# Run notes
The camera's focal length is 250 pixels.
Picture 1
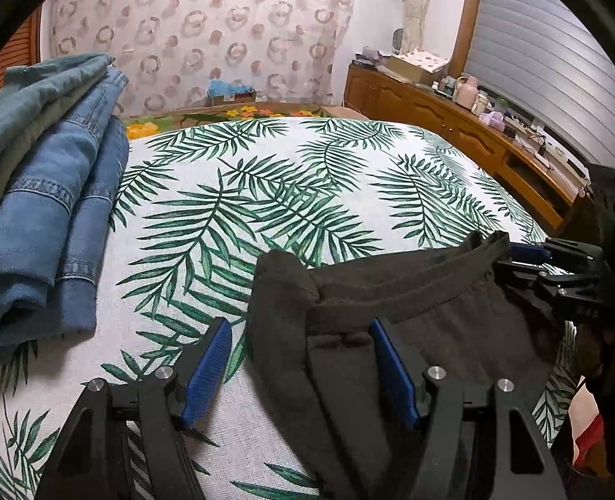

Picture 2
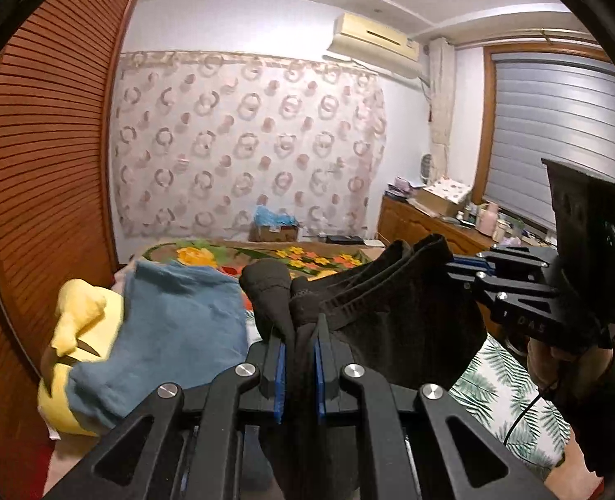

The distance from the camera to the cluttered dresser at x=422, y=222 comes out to 183 cm.
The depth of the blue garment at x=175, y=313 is 22 cm.
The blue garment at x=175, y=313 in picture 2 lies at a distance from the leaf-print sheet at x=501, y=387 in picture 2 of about 50 cm.
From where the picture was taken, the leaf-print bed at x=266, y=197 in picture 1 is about 19 cm away.
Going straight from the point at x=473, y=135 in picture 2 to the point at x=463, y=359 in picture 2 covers 224 cm.
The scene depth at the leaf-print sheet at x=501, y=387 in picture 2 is 30 cm.
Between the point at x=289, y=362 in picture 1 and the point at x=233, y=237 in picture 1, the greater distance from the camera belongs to the point at x=233, y=237 in picture 1.
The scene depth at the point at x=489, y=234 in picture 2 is 148 cm.
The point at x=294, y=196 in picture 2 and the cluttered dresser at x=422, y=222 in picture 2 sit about 104 cm from each other.
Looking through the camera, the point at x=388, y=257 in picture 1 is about 16 cm away.
